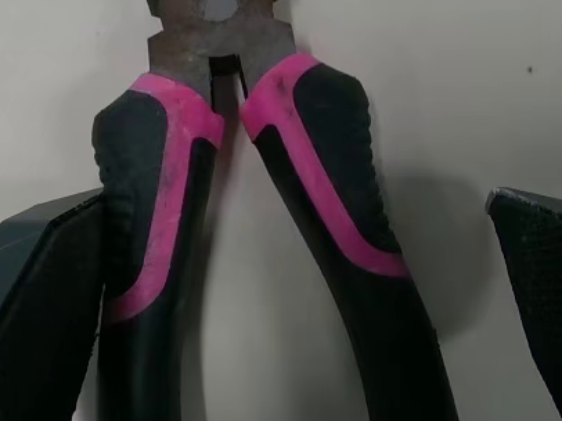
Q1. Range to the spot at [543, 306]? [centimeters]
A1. ~8.6 cm.

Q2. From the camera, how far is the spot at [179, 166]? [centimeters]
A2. ~8.8 cm.

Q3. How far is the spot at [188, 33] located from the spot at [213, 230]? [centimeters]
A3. ~3.7 cm.

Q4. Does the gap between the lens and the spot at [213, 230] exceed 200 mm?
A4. No.

